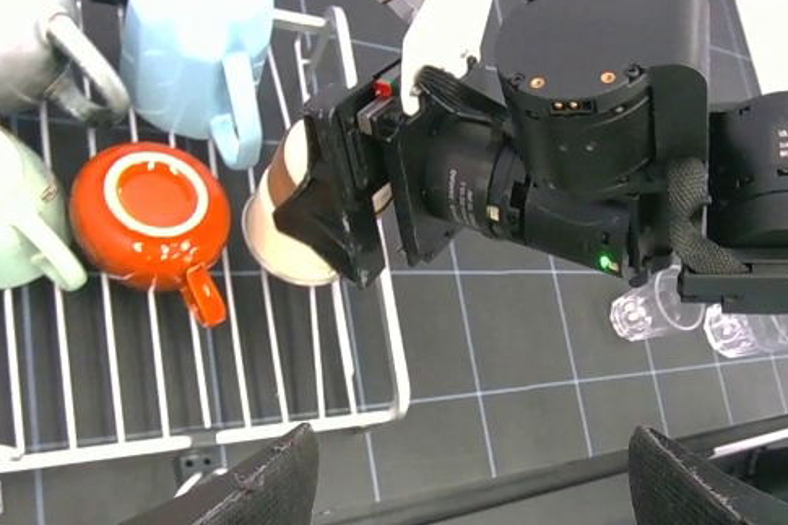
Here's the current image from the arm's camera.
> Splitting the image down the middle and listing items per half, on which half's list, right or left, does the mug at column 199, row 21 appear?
left
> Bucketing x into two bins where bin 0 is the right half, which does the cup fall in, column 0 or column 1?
column 1
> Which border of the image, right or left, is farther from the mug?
right
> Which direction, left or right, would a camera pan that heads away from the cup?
right
